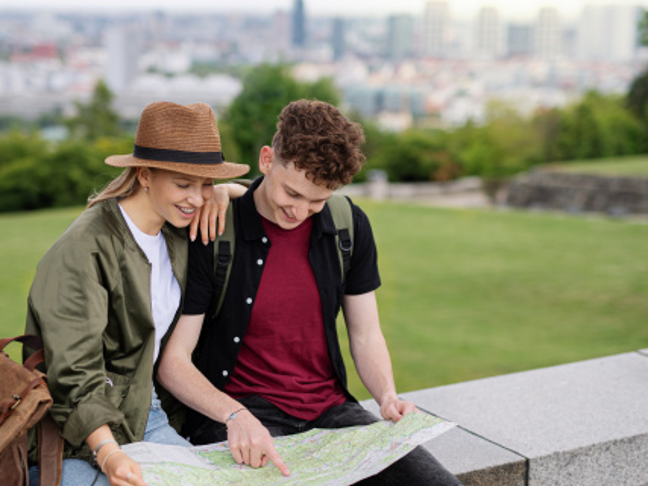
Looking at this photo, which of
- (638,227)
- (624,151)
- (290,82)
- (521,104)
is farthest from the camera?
(521,104)

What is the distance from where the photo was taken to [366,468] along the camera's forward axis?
220cm

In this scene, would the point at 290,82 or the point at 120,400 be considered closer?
the point at 120,400

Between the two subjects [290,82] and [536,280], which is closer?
[536,280]

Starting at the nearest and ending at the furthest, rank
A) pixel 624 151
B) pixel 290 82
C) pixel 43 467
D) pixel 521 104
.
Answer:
pixel 43 467 < pixel 290 82 < pixel 624 151 < pixel 521 104

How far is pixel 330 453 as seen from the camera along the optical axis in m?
2.36

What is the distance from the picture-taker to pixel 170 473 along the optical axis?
210 cm

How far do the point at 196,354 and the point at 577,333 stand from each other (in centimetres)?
657

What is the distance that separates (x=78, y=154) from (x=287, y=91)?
11.5 meters

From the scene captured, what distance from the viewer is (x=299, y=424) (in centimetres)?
260

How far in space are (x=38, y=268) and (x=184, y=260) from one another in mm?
506

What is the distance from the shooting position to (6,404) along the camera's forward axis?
1913 millimetres

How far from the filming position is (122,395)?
2297 millimetres

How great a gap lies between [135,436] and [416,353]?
5.65 m

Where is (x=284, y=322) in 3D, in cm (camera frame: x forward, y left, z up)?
(261, 12, -25)

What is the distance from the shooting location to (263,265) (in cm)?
260

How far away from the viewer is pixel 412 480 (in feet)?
7.91

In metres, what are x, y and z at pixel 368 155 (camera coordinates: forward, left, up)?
(2.73, -0.14, 0.28)

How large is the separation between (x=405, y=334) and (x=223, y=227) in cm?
602

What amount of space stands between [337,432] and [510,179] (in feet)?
107

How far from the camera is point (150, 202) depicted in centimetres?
240

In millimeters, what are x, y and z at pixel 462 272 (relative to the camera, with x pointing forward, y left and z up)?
(11749, -1907, -410)

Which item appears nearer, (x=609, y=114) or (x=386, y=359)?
(x=386, y=359)
